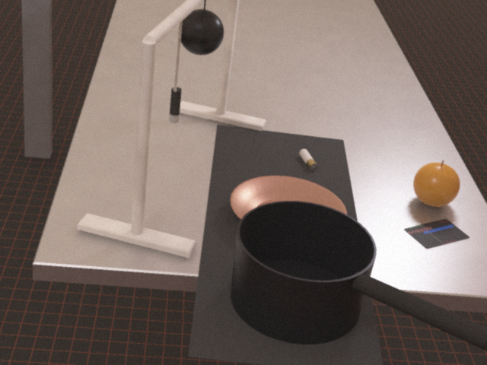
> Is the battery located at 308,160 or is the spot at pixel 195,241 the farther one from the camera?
battery located at 308,160
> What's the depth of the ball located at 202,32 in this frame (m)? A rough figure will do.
1.1
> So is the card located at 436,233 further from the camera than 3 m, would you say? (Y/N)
N
